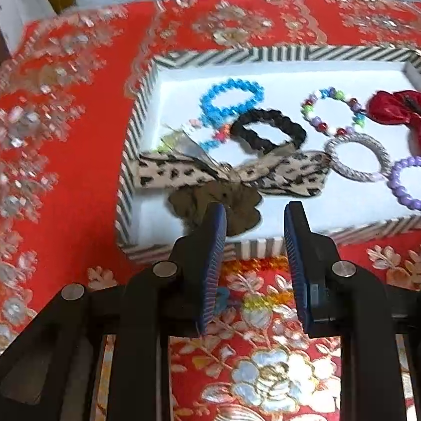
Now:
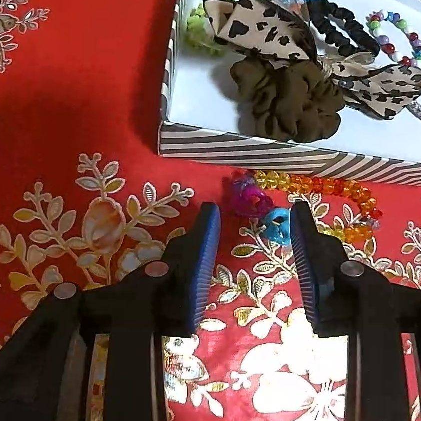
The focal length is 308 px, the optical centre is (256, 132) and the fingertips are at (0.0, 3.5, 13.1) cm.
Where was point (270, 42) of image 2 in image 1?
[177, 178]
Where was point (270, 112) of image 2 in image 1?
[194, 223]
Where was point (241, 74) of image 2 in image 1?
[173, 200]
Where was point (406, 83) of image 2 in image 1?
[308, 166]
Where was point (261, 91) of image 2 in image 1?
[188, 209]
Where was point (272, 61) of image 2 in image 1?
[188, 188]
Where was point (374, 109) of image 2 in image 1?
[297, 192]
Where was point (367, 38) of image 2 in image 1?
[296, 127]
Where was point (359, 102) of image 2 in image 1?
[284, 190]
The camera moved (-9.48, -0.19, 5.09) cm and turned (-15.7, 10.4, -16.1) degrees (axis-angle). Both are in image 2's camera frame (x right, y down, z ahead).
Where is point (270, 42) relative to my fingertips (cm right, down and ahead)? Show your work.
Same point in image 1: (177, 178)
Lens distortion: small
Corrected for the turn = (177, 178) rotated by (15.7, -10.4, 16.1) degrees = (115, 60)
Disparity in x = 115 - 270 = -155 px
Pixels from centre = 115 - 256 = -141 px
Depth = (focal length × move right - pixels from centre × move ahead) / disparity = (308 × (-9.48) - (-141) × 5.09) / (-155) = (-2919.84 - (-717.69)) / (-155) = -2202.15 / (-155) = 14.2 cm
Right of the camera ≈ 0.7 cm
Down from the camera ≈ -4.3 cm
Offset = (right, down, depth) - fingertips = (0.7, -4.3, 14.2) - (0.0, 3.5, 13.1) = (0.7, -7.8, 1.1) cm
If I closed now, would that point be between the fingertips? no
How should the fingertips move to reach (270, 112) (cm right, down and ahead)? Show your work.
Same point in image 1: (194, 223)
Lens distortion: small
Corrected for the turn = (194, 223) rotated by (15.7, -10.4, 16.1) degrees = (125, 111)
Disparity in x = 125 - 270 = -145 px
Pixels from centre = 125 - 256 = -131 px
Depth = (focal length × move right - pixels from centre × move ahead) / disparity = (308 × (-9.48) - (-131) × 5.09) / (-145) = (-2919.84 - (-666.79)) / (-145) = -2253.05 / (-145) = 15.5 cm
Right of the camera = (x - centre x) × depth / focal length = (270 - 256) × 15.5 / 308 = 0.7 cm
Down from the camera = (y - centre y) × depth / focal length = (112 - 132) × 15.5 / 308 = -1.0 cm
Offset = (right, down, depth) - fingertips = (0.7, -1.0, 15.5) - (0.0, 3.5, 13.1) = (0.7, -4.5, 2.4) cm
If I closed now, would that point be between the fingertips? no
